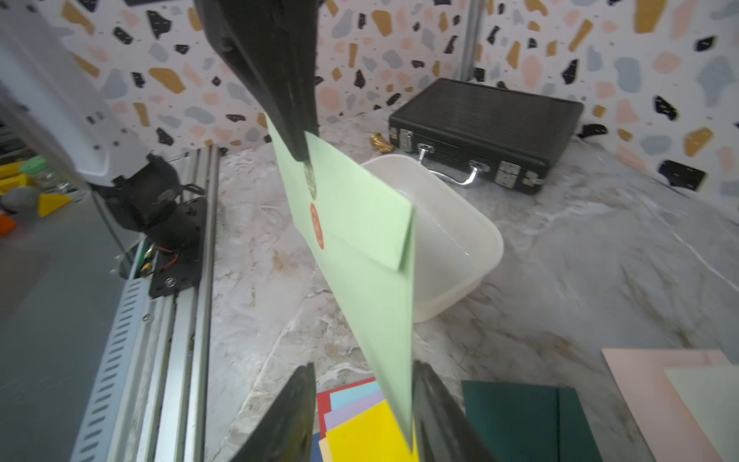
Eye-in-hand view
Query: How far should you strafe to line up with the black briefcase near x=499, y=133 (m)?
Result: About 0.219 m to the right, I think.
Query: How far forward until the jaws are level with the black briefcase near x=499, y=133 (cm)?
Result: Something like 38.7 cm.
